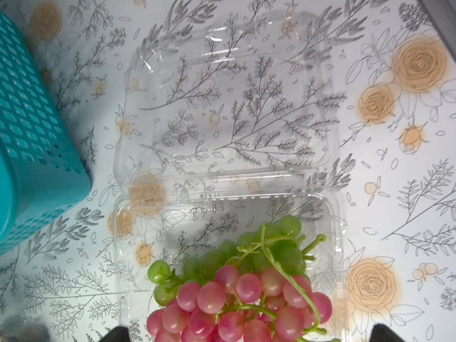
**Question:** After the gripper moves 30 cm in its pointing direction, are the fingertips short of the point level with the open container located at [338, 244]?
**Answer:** No.

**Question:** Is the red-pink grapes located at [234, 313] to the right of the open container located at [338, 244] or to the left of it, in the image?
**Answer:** Left.

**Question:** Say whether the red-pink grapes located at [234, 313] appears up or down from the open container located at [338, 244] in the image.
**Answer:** Down.

